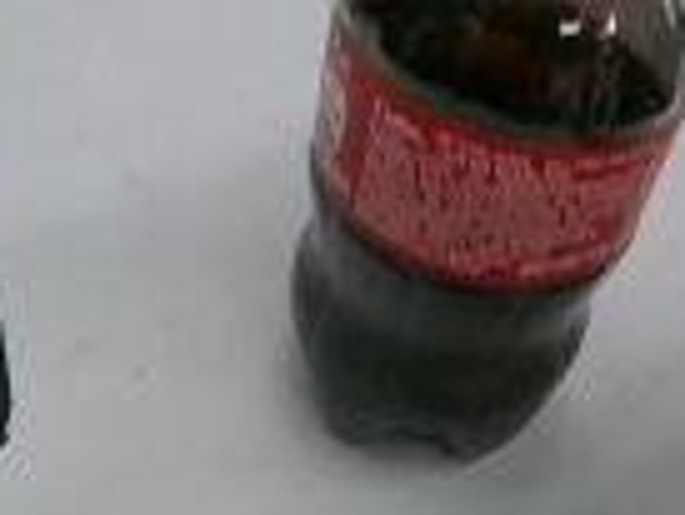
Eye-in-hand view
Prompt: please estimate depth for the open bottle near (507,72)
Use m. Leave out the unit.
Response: 0.154

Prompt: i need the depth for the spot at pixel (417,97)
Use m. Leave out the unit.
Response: 0.160

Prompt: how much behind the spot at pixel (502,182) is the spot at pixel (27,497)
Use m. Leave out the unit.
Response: 0.053

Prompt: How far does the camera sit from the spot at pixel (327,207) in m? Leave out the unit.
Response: 0.192

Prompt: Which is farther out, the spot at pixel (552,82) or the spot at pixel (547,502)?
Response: spot at pixel (547,502)

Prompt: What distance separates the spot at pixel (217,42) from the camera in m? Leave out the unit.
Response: 0.311

